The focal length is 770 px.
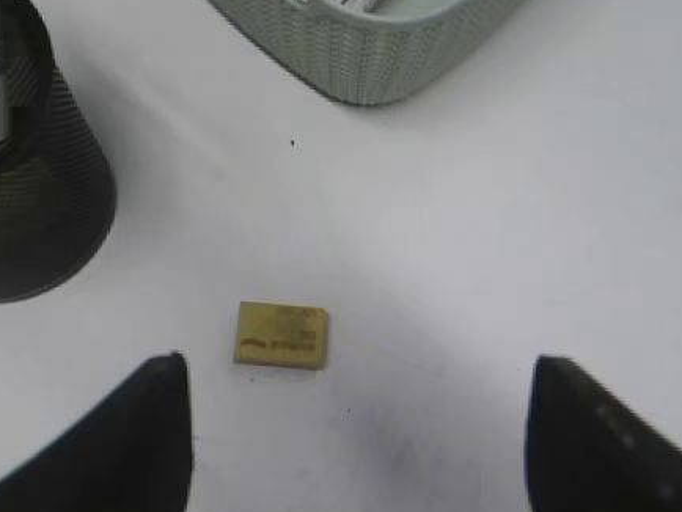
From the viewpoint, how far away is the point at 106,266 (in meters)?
0.300

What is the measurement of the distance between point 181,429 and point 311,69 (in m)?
0.211

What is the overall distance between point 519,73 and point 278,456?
191 millimetres

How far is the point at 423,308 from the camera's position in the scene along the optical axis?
305 millimetres

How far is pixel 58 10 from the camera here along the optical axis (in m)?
0.331

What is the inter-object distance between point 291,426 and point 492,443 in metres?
0.075

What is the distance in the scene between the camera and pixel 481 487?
0.943ft

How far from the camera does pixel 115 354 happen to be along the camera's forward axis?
0.955 feet

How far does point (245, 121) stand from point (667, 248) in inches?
7.16

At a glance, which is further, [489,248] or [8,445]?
[489,248]

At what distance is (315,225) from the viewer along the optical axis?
1.021ft

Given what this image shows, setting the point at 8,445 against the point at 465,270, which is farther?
the point at 465,270

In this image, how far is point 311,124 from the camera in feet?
1.063

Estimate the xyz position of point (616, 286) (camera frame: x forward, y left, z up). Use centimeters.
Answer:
(31.3, -11.1, -1.2)

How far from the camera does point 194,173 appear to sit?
1.030ft

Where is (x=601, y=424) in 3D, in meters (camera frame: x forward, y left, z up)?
(0.096, -0.031, -0.020)

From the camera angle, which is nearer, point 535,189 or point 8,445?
point 8,445
